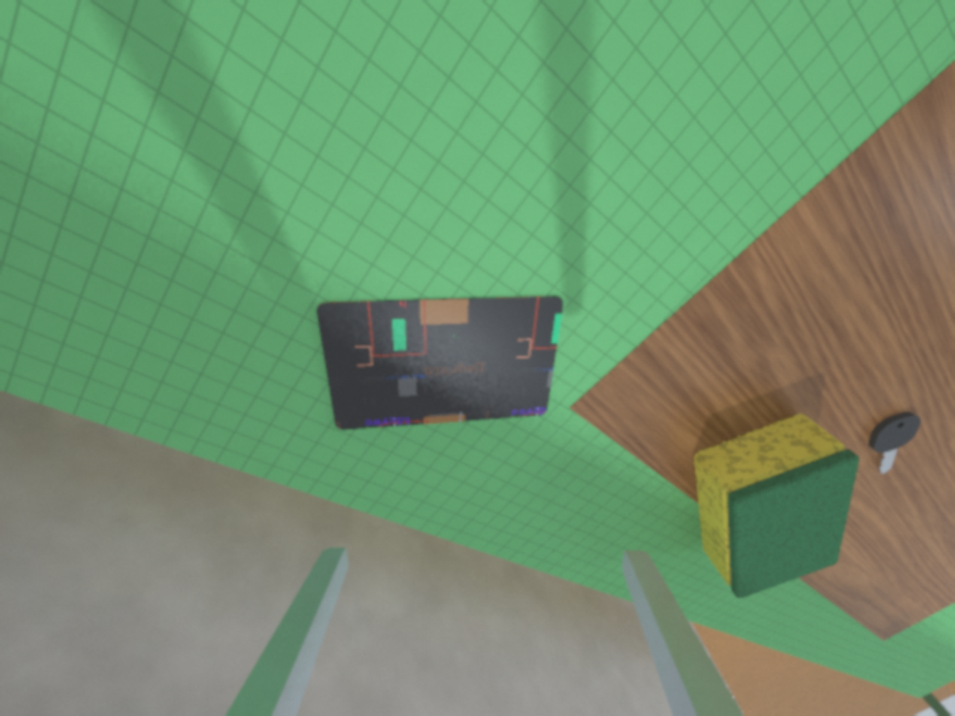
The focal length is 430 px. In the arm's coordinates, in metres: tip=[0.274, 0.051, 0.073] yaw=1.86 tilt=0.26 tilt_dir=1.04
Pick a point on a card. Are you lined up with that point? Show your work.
Card: at (439, 358)
Spot straight below the gripper: (458, 426)
Offset right in the picture: about -0.006 m
Offset up in the picture: about 0.034 m
Picture right, in the arm's axes = (cos(yaw), sin(yaw)) = (cos(1.86), sin(1.86)) = (-0.285, 0.958)
Picture up, in the arm's axes = (-sin(yaw), cos(yaw)) = (-0.958, -0.285)
Move = offset right * picture right + offset up * picture up = -0.006 * (-0.285, 0.958) + 0.034 * (-0.958, -0.285) = (-0.031, -0.015) m
New position = tip + move = (0.274, 0.051) + (-0.031, -0.015) = (0.243, 0.036) m
Length of the move = sqrt((-0.031)^2 + (-0.015)^2) = 0.034 m
Lined up (within 0.02 m)? 0.034 >= 0.02, so no
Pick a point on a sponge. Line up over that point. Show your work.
Sponge: at (775, 503)
Spot straight below the gripper: (458, 426)
Offset right in the picture: about 0.134 m
Offset up in the picture: about -0.036 m
Picture right, in the arm's axes = (cos(yaw), sin(yaw)) = (cos(1.86), sin(1.86)) = (-0.285, 0.958)
Picture up, in the arm's axes = (-sin(yaw), cos(yaw)) = (-0.958, -0.285)
Move = offset right * picture right + offset up * picture up = 0.134 * (-0.285, 0.958) + (-0.036) * (-0.958, -0.285) = (-0.004, 0.139) m
New position = tip + move = (0.274, 0.051) + (-0.004, 0.139) = (0.270, 0.190) m
Length of the move = sqrt((-0.004)^2 + 0.139^2) = 0.139 m
Lined up before moving (within 0.02 m)? 0.139 >= 0.02, so no
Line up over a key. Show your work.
Key: at (893, 437)
Spot straight below the gripper: (458, 426)
Offset right in the picture: about 0.227 m
Offset up in the picture: about -0.036 m
Picture right, in the arm's axes = (cos(yaw), sin(yaw)) = (cos(1.86), sin(1.86)) = (-0.285, 0.958)
Picture up, in the arm's axes = (-sin(yaw), cos(yaw)) = (-0.958, -0.285)
Move = offset right * picture right + offset up * picture up = 0.227 * (-0.285, 0.958) + (-0.036) * (-0.958, -0.285) = (-0.030, 0.228) m
New position = tip + move = (0.274, 0.051) + (-0.030, 0.228) = (0.244, 0.279) m
Length of the move = sqrt((-0.030)^2 + 0.228^2) = 0.230 m
Lined up before moving (within 0.02 m)? 0.230 >= 0.02, so no
